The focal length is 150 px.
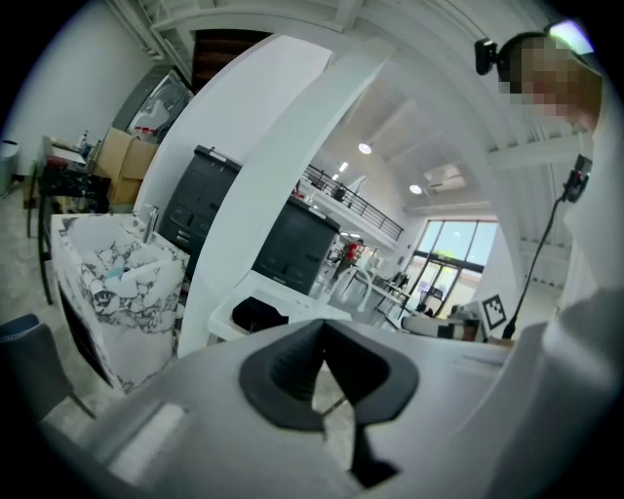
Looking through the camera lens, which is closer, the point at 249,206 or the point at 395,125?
the point at 249,206

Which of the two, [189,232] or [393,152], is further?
[393,152]

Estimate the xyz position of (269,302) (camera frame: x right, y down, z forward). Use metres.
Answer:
(-0.259, 0.287, 0.737)

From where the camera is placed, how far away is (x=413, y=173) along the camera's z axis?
16.382 feet

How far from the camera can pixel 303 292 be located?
3.754 ft

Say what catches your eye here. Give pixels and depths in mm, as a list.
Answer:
- bag (258,313): 447 mm

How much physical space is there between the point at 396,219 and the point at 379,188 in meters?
1.594

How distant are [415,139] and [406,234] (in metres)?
3.977

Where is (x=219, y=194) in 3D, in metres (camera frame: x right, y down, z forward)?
(-0.667, -0.371, 0.857)

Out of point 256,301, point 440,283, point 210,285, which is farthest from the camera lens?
point 440,283

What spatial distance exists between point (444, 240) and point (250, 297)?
21.976ft

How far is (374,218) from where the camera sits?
240.13 inches

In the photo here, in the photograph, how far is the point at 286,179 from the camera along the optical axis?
59.0cm

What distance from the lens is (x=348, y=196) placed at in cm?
588.6

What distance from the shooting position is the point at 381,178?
565.0 centimetres

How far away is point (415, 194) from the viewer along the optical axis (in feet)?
18.501

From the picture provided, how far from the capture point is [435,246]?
503.8 cm

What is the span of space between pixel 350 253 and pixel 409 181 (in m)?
4.313
